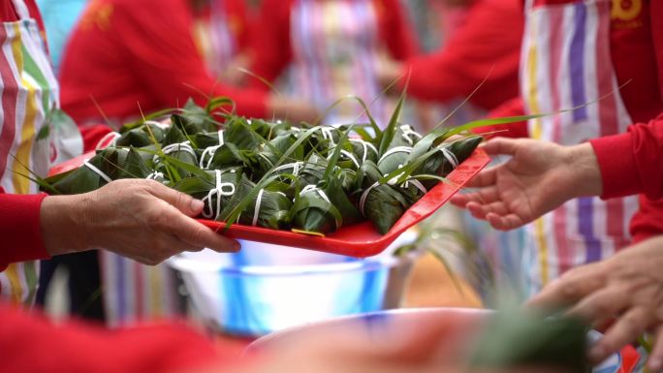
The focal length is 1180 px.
How long is the red plastic tray at pixel <344, 234> physically in cm? Leave out the unit.
Answer:
42.7
Compute the depth of the red plastic tray at pixel <344, 234> in camera coordinates. [cm] Leave out the unit.
Answer:
116.7
